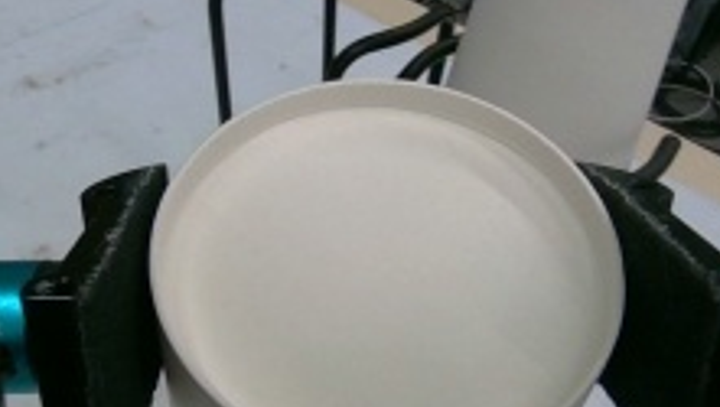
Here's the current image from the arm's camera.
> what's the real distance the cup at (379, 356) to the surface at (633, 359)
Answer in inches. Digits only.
1.4
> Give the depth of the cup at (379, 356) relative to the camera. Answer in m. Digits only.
0.081
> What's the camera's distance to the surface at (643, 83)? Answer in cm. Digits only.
21.2
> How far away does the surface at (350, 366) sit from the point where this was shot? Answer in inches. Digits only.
3.2
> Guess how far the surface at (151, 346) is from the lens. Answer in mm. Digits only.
93
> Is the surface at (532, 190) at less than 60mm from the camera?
No
